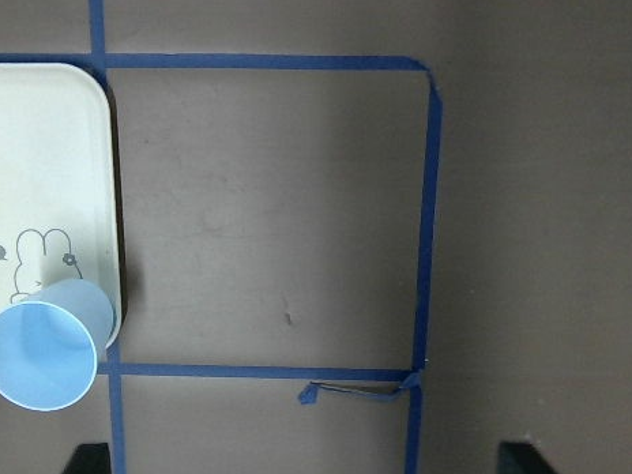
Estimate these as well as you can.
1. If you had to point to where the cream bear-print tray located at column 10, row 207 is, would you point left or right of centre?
Left.
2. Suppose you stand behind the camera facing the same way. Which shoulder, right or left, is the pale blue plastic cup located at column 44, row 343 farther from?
Right.
